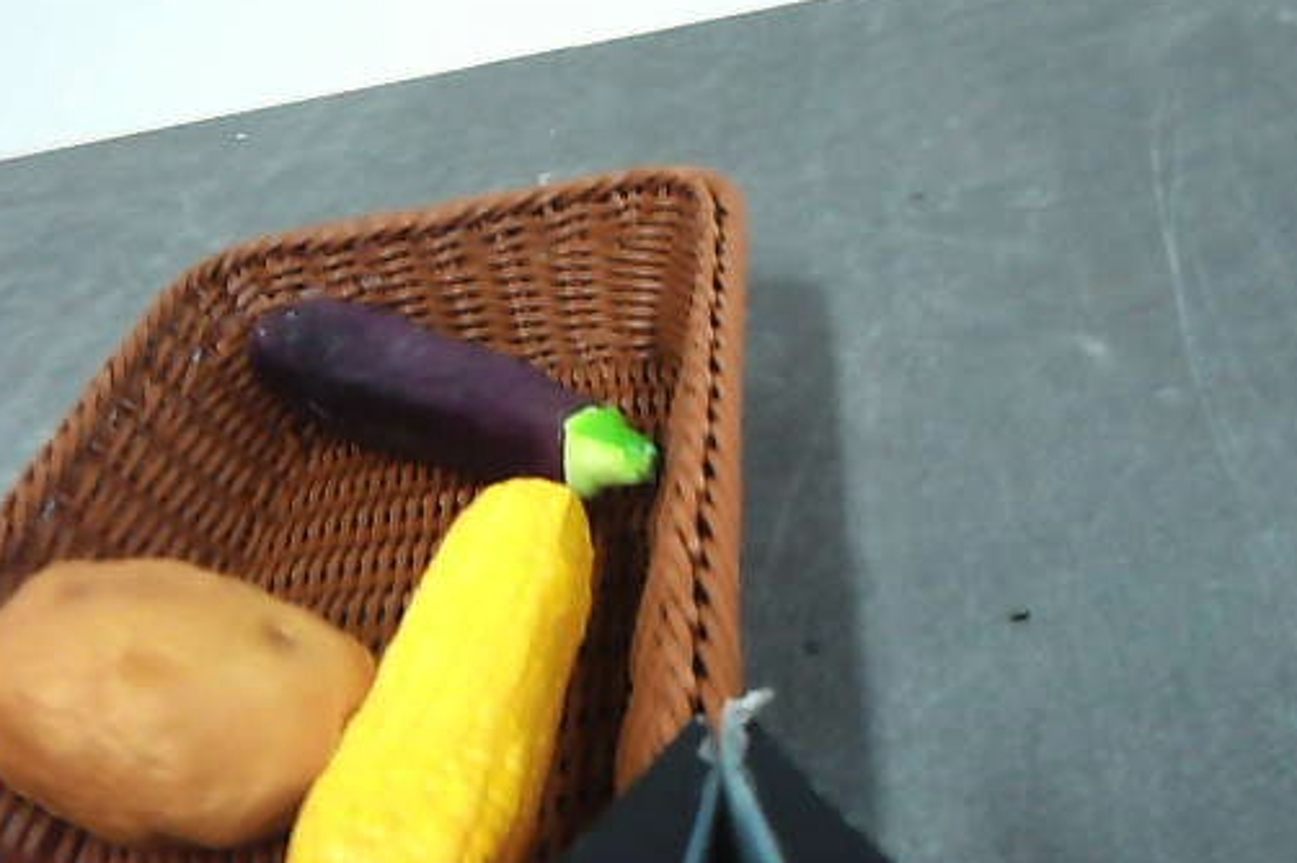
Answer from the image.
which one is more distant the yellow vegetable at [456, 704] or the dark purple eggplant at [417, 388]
dark purple eggplant
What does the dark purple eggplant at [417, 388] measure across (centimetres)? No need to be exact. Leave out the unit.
4
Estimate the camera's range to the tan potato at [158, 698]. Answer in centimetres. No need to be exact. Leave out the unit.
23
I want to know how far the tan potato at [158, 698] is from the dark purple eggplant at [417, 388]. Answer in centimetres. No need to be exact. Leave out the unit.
13
